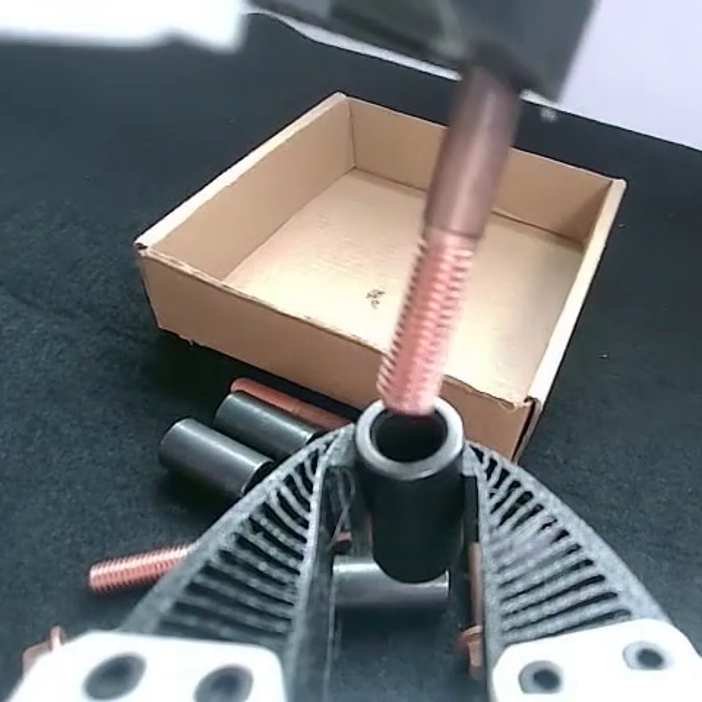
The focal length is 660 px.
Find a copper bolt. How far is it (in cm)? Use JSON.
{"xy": [484, 113], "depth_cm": 8.7}
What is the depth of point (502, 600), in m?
0.09
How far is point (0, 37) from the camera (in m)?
0.43
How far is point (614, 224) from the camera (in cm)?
36.7
